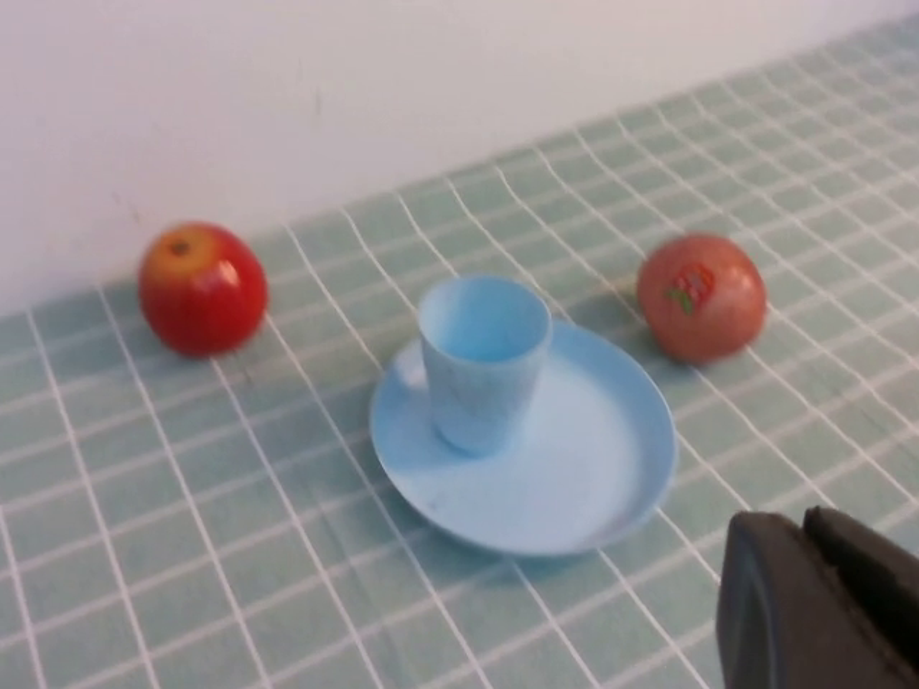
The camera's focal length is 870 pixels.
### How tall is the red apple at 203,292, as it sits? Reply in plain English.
It stands 0.074m high.

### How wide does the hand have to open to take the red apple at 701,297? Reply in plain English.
About 0.076m, judging by the image.

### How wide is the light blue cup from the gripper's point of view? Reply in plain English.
It measures about 0.065m.

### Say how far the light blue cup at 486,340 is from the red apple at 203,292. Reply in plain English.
The distance is about 0.175m.

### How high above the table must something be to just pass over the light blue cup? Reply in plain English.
It reaches 0.089m.

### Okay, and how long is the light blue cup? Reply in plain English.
Looks like 0.106m.

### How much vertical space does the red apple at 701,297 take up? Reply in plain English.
I'd say 0.074m.

